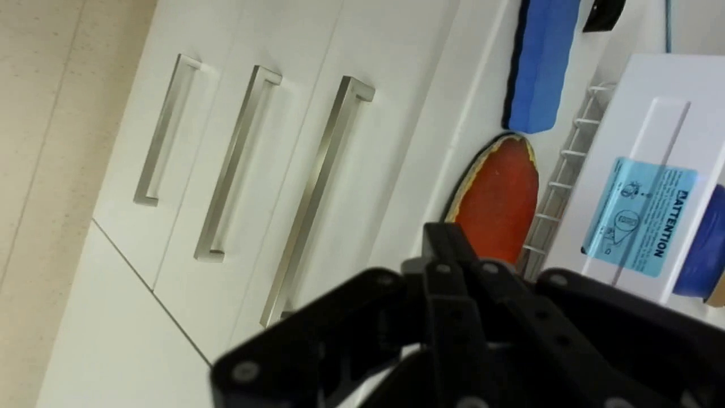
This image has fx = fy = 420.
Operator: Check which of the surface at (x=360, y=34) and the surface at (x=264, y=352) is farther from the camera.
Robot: The surface at (x=360, y=34)
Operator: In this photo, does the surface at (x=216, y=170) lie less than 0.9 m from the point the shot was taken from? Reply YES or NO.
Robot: YES
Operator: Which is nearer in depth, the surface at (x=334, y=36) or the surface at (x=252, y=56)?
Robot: The surface at (x=334, y=36)
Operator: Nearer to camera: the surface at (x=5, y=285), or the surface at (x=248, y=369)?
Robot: The surface at (x=248, y=369)
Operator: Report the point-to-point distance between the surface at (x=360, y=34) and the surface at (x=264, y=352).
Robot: 0.353 m
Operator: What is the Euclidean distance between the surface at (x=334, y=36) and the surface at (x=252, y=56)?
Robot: 0.183 m
